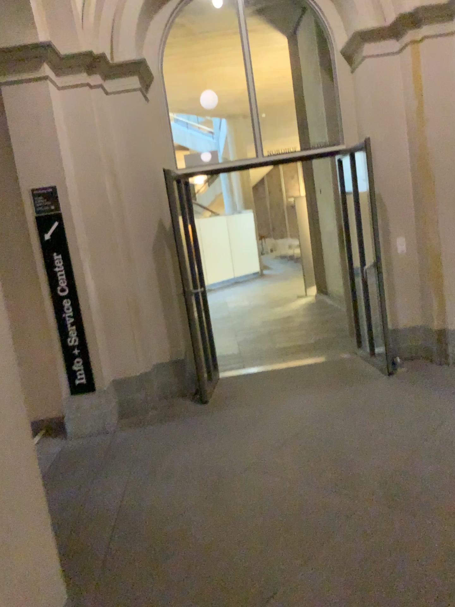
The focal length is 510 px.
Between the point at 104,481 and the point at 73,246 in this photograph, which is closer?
the point at 104,481

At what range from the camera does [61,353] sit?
4.27 metres

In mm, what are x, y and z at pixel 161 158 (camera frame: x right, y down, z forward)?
(-634, -1341, 4938)

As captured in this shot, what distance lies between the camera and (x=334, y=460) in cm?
331

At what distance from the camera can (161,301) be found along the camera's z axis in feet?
15.9

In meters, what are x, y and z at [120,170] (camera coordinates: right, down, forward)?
(-0.95, -1.13, 4.56)

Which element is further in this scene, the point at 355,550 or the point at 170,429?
the point at 170,429

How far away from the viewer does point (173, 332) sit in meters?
4.92

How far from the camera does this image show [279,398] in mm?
4602

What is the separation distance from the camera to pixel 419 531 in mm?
2480

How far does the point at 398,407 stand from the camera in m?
4.05

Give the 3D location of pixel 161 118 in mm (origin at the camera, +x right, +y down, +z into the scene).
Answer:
(-635, -1735, 4945)

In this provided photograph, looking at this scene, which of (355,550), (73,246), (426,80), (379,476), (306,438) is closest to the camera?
(355,550)

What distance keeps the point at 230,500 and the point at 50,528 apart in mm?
1257

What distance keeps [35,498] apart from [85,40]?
384cm

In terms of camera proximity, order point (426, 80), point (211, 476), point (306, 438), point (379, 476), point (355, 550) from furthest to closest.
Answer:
point (426, 80) → point (306, 438) → point (211, 476) → point (379, 476) → point (355, 550)

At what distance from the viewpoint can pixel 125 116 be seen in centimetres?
458

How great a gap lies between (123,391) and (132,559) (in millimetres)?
2158

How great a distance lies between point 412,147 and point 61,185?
3122mm

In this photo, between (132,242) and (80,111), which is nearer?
(80,111)

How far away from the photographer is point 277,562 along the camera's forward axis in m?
2.38

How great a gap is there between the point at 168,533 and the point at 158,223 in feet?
9.80

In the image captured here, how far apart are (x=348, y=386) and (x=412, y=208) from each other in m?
1.76
